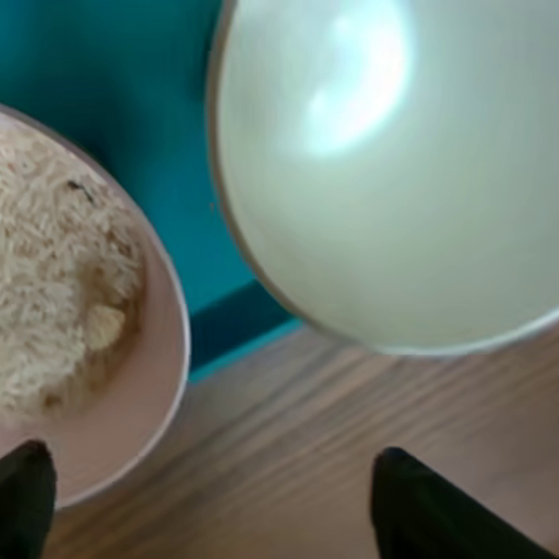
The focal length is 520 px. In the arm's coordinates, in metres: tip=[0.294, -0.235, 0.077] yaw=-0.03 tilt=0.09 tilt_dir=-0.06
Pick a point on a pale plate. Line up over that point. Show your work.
Pale plate: pixel (138, 395)
Spot straight below the gripper: (199, 352)
Offset right in the image ~ -0.017 m
Offset up in the image ~ -0.021 m
Image right, in the arm's axes = (cos(yaw), sin(yaw)) = (cos(-0.03), sin(-0.03)) = (1.000, -0.030)
Image up, in the arm's axes = (-sin(yaw), cos(yaw)) = (0.030, 1.000)
Move = offset right * image right + offset up * image up = -0.017 * (1.000, -0.030) + (-0.021) * (0.030, 1.000) = (-0.018, -0.020) m
New position = tip + move = (0.294, -0.235) + (-0.018, -0.020) = (0.276, -0.255) m
Distance to move = sqrt((-0.018)**2 + (-0.020)**2) = 0.027 m
Lined up to begin with (within 0.02 m)? 0.027 >= 0.02, so no
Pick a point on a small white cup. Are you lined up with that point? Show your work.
Small white cup: pixel (467, 174)
Spot straight below the gripper: (199, 352)
Offset right in the image ~ 0.055 m
Offset up in the image ~ 0.047 m
Image right, in the arm's axes = (cos(yaw), sin(yaw)) = (cos(-0.03), sin(-0.03)) = (1.000, -0.030)
Image up, in the arm's axes = (-sin(yaw), cos(yaw)) = (0.030, 1.000)
Move = offset right * image right + offset up * image up = 0.055 * (1.000, -0.030) + 0.047 * (0.030, 1.000) = (0.056, 0.045) m
New position = tip + move = (0.294, -0.235) + (0.056, 0.045) = (0.350, -0.190) m
Distance to move = sqrt(0.056**2 + 0.045**2) = 0.072 m
Lined up (within 0.02 m)? 0.072 >= 0.02, so no
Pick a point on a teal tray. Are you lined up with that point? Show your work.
Teal tray: pixel (117, 79)
Spot straight below the gripper: (199, 352)
Offset right in the image ~ -0.020 m
Offset up in the image ~ 0.060 m
Image right, in the arm's axes = (cos(yaw), sin(yaw)) = (cos(-0.03), sin(-0.03)) = (1.000, -0.030)
Image up, in the arm's axes = (-sin(yaw), cos(yaw)) = (0.030, 1.000)
Move = offset right * image right + offset up * image up = -0.020 * (1.000, -0.030) + 0.060 * (0.030, 1.000) = (-0.018, 0.061) m
New position = tip + move = (0.294, -0.235) + (-0.018, 0.061) = (0.276, -0.174) m
Distance to move = sqrt((-0.018)**2 + 0.061**2) = 0.064 m
Lined up (within 0.02 m)? 0.064 >= 0.02, so no
